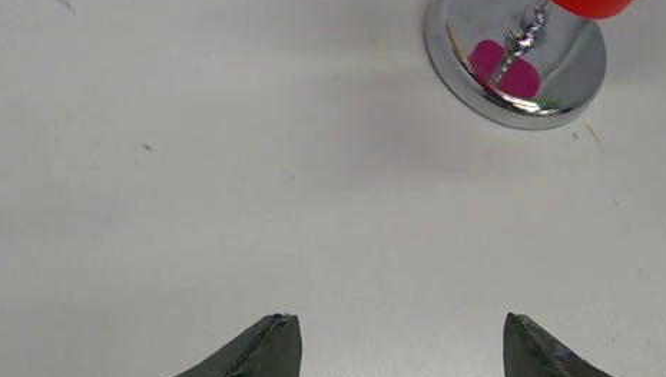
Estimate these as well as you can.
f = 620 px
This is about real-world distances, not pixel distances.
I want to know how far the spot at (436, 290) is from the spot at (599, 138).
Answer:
about 191 millimetres
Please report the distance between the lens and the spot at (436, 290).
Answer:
about 391 millimetres
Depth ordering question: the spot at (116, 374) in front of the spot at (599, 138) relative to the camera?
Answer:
yes
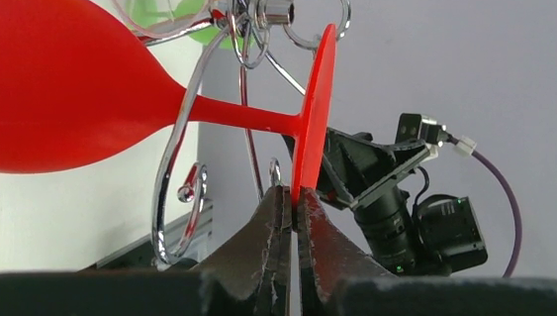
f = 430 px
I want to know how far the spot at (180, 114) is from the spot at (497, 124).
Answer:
about 744 millimetres
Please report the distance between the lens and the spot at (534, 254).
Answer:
about 778 millimetres
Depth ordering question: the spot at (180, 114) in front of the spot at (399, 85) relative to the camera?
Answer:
yes
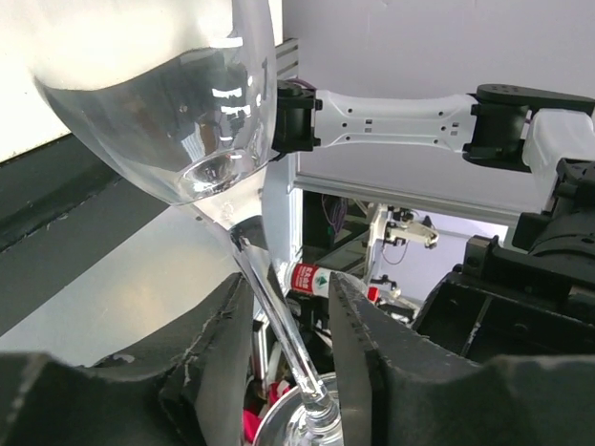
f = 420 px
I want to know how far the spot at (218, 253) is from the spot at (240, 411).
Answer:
about 582 millimetres
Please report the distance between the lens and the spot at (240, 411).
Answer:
about 98 millimetres
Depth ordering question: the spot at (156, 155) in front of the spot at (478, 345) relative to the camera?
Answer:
yes
